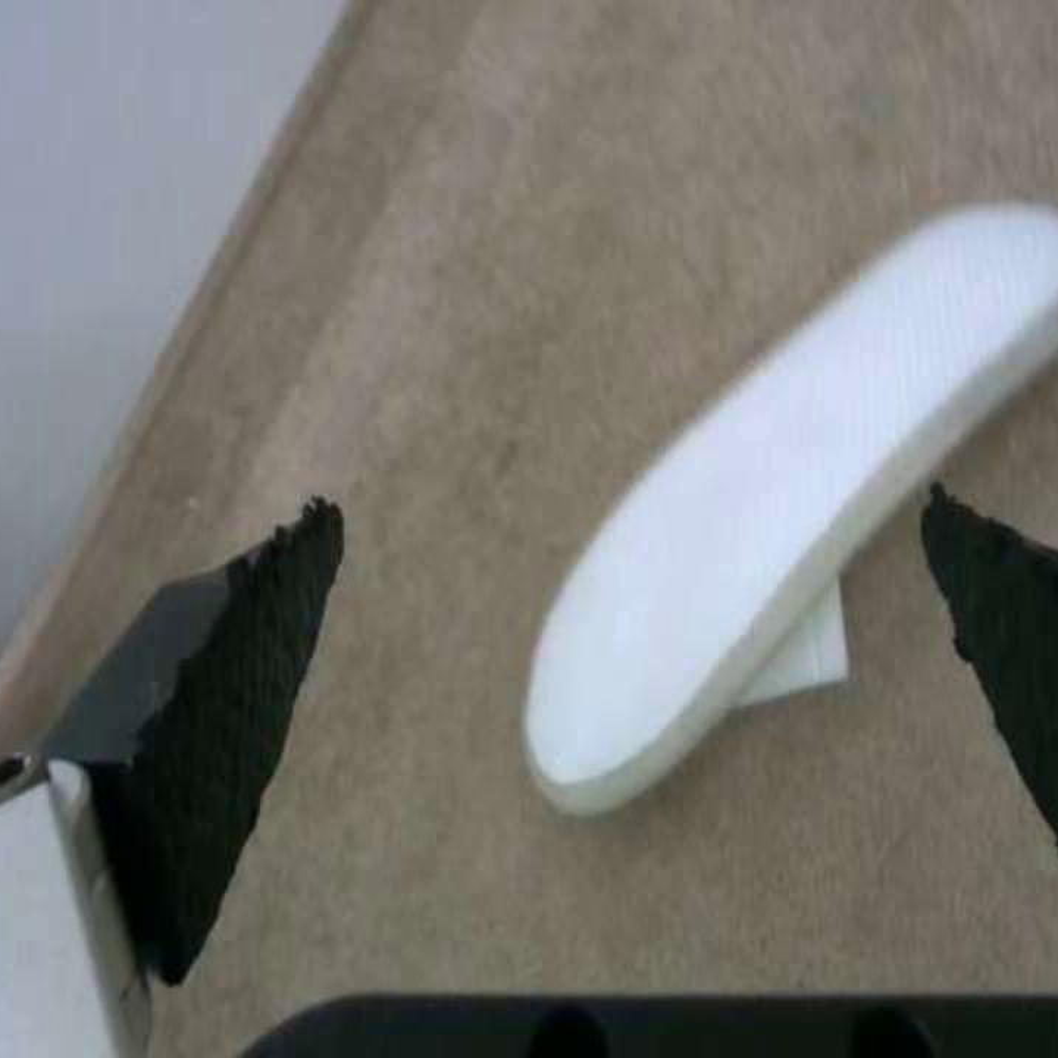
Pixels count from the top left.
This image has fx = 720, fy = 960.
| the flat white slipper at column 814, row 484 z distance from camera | 9.9 inches. |
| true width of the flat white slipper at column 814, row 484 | 3.2 inches. |
